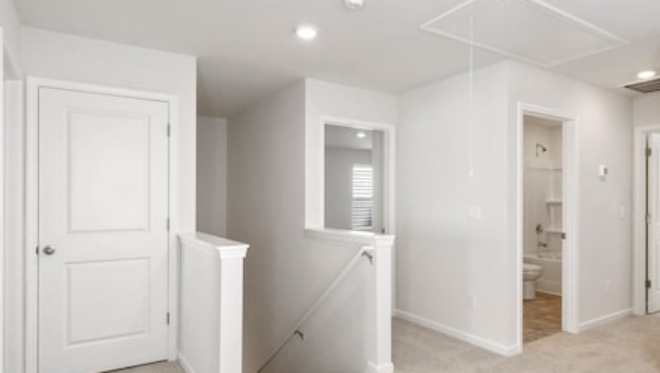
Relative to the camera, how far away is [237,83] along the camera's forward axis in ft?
15.4

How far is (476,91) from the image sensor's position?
395 centimetres

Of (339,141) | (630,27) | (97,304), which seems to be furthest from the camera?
(339,141)

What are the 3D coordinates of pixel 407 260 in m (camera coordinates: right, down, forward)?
(0.81, 0.78, 4.76)

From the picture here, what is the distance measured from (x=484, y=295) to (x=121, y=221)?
290cm

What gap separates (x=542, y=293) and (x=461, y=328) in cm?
281

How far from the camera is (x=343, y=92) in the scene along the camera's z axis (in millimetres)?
4617

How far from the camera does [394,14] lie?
2.85m

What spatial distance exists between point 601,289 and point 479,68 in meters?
2.50

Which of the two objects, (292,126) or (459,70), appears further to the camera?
(292,126)

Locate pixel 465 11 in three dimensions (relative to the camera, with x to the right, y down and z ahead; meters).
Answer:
(0.82, -1.04, 2.75)

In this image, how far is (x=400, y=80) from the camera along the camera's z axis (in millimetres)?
4381

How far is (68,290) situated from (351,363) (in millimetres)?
2056

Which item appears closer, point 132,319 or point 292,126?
point 132,319

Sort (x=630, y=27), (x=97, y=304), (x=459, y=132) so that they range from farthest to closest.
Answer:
(x=459, y=132) → (x=97, y=304) → (x=630, y=27)

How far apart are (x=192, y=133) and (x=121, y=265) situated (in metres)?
1.12

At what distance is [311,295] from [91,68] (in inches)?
97.7

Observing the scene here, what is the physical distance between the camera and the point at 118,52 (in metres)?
3.59

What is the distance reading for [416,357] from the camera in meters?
3.54

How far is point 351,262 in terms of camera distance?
11.7 feet

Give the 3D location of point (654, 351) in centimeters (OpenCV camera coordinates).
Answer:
(266, 135, 350)

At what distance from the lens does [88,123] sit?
3.46 metres

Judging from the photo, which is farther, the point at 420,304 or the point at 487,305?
the point at 420,304
